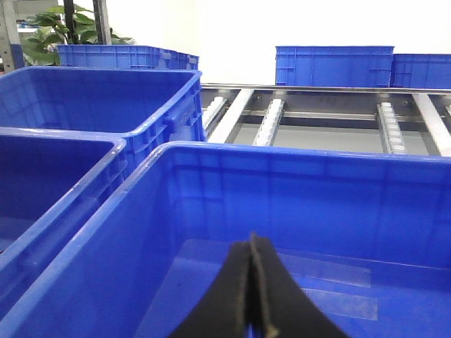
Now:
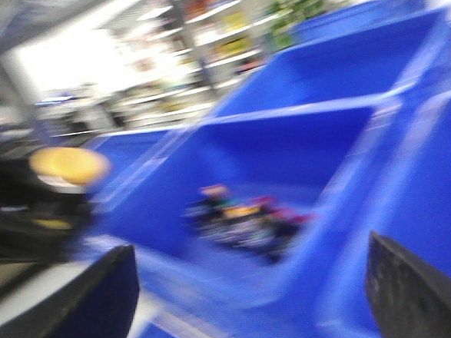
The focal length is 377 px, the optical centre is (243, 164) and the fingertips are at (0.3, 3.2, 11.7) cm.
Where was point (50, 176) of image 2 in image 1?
out of view
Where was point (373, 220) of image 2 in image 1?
[74, 251]
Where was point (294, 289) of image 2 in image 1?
out of view
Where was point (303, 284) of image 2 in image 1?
out of view
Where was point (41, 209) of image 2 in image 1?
out of view
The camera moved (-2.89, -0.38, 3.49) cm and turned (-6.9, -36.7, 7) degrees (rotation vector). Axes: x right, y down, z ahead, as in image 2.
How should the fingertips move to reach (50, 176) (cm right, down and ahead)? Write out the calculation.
In image 1: out of view, so can't triangulate
Estimated depth ≈ 24.5 cm
Right of the camera = (x − centre x) × depth / focal length = (50 − 243) × 24.5 / 377 = -12.5 cm
Down from the camera = (y − centre y) × depth / focal length = (176 − 164) × 24.5 / 377 = 0.8 cm
From the fingertips = (right, down, depth) − fingertips = (-12.5, 0.8, 24.5) − (0.3, 3.2, 11.7) = (-12.8, -2.4, 12.8) cm
If I closed now, would that point be between the fingertips? no
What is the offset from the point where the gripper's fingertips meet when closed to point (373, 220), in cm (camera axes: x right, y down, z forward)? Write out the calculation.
In image 1: (74, 251)
Lens distortion: too large to triangulate
Estimated depth ≈ 32.0 cm
Right of the camera = (x − centre x) × depth / focal length = (373 − 243) × 32.0 / 377 = 11.0 cm
Down from the camera = (y − centre y) × depth / focal length = (220 − 164) × 32.0 / 377 = 4.8 cm
From the fingertips = (right, down, depth) − fingertips = (11.0, 4.8, 32.0) − (0.3, 3.2, 11.7) = (10.7, 1.6, 20.3) cm
If I closed now, would that point be between the fingertips? no
